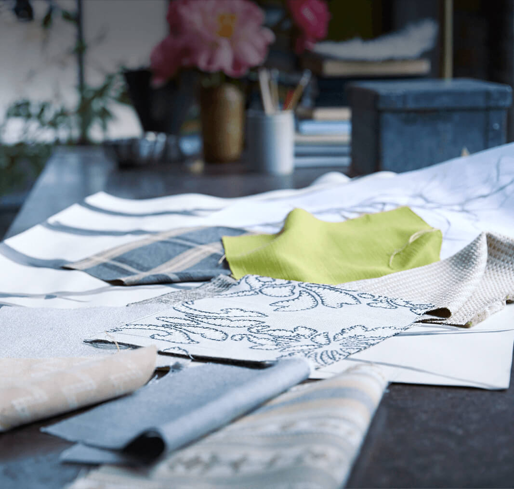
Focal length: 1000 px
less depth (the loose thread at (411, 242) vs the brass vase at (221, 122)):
the loose thread
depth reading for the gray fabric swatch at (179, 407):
76 centimeters
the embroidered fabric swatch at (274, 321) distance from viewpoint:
91 centimeters
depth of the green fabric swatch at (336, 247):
111 centimeters
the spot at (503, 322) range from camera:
91 centimeters
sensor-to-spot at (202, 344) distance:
86 centimeters
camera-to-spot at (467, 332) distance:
89 centimeters
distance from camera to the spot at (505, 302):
95 centimeters
